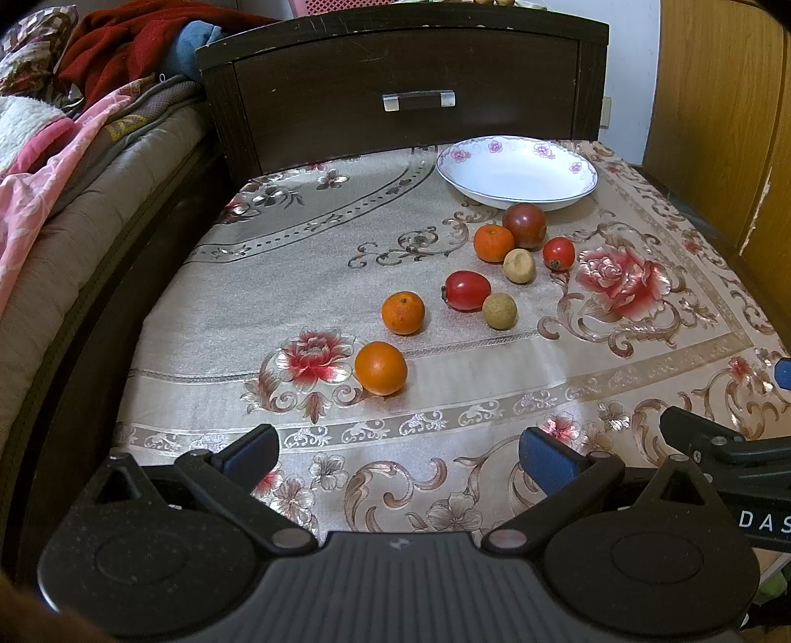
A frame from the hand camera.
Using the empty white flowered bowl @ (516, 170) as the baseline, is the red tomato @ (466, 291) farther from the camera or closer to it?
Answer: Closer.
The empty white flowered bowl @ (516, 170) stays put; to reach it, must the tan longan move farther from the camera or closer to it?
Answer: Farther.
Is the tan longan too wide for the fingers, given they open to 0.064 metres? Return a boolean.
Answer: False
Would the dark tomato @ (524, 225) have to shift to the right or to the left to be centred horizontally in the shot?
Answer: Left.
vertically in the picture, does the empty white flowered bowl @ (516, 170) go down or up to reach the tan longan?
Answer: Down.
